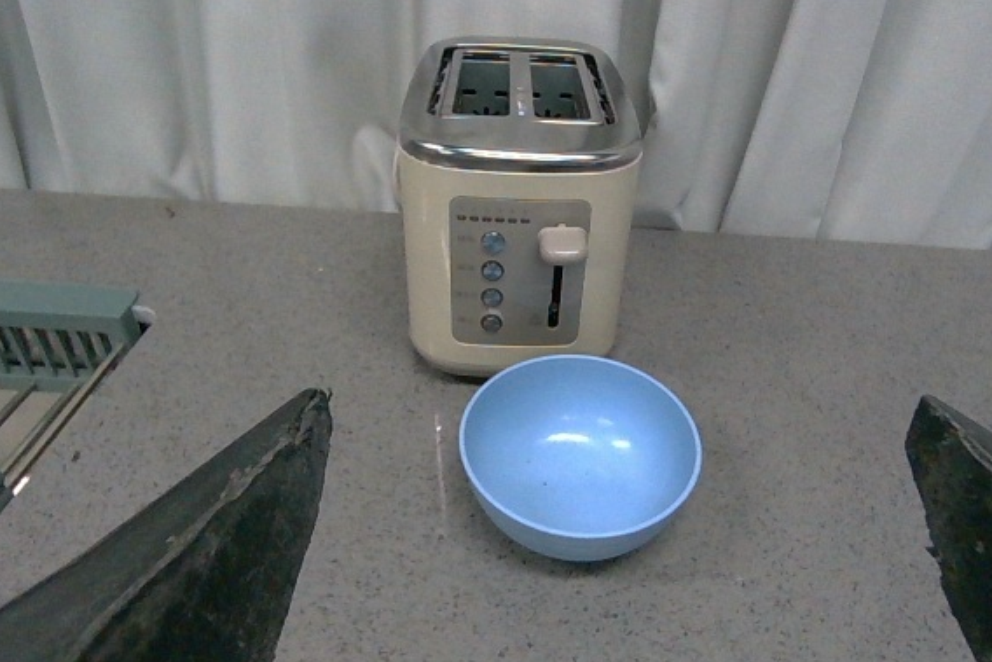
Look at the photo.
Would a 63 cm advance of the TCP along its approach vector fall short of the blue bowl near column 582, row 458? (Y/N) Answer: N
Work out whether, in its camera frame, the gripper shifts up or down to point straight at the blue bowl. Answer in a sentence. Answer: Go down to aim at the blue bowl.
